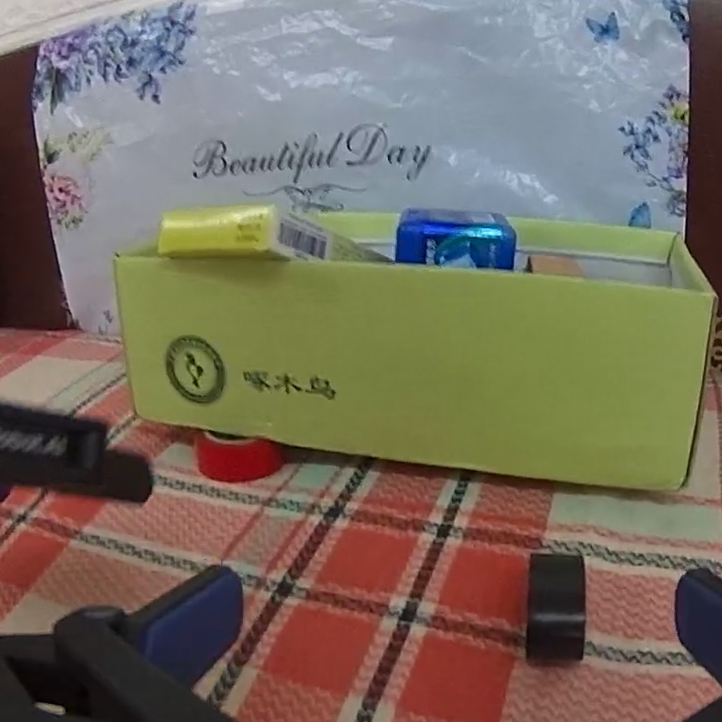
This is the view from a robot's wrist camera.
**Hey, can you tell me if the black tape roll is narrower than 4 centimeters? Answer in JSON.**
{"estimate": true}

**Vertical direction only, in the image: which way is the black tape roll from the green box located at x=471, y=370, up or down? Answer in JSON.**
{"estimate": "down"}

